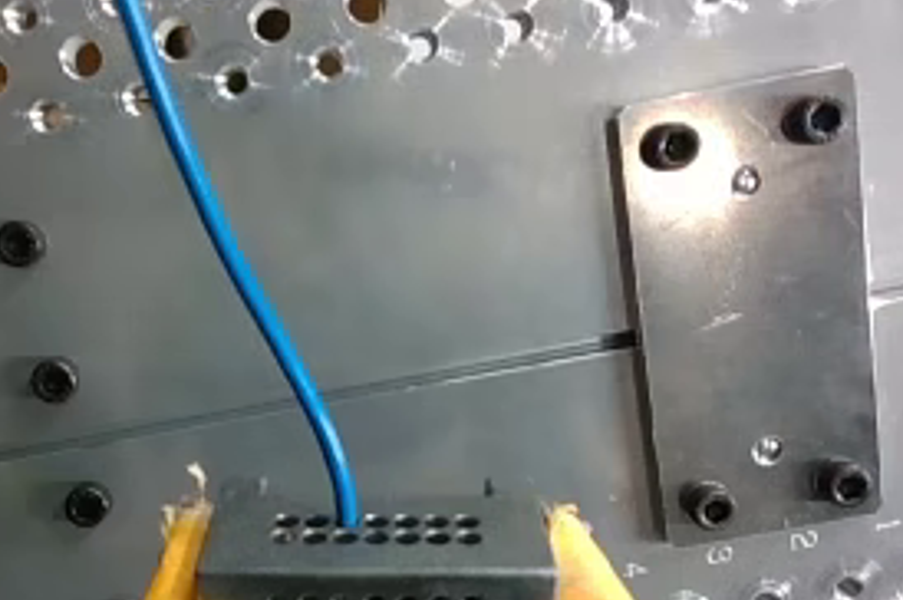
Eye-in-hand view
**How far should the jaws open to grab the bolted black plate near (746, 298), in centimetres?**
5.1 centimetres

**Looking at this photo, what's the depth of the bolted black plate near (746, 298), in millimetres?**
218 millimetres

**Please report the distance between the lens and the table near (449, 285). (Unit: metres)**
0.220 metres

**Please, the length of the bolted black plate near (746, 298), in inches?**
3.9 inches

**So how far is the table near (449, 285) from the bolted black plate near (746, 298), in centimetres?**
6.5 centimetres

